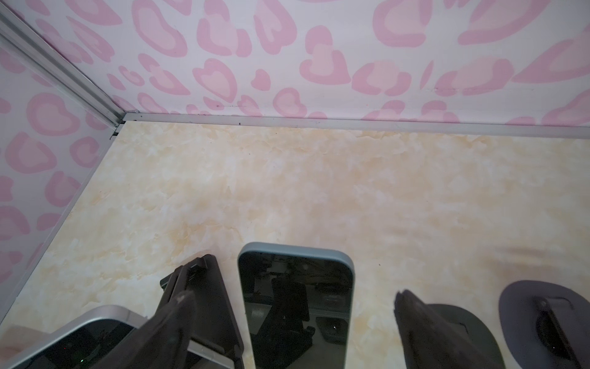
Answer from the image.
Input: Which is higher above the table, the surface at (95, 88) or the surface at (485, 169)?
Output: the surface at (95, 88)
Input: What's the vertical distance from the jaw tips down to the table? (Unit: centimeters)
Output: 15.6 cm
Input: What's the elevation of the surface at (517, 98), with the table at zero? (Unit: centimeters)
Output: 2.5 cm
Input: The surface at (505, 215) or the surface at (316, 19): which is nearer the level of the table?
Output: the surface at (505, 215)
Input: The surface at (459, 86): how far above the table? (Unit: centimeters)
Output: 4.2 cm
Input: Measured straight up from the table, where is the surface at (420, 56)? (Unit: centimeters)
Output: 8.1 cm
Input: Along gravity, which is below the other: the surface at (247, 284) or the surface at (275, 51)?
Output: the surface at (275, 51)
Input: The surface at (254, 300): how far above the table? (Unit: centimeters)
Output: 11.3 cm
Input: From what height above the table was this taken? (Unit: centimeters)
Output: 26.1 cm
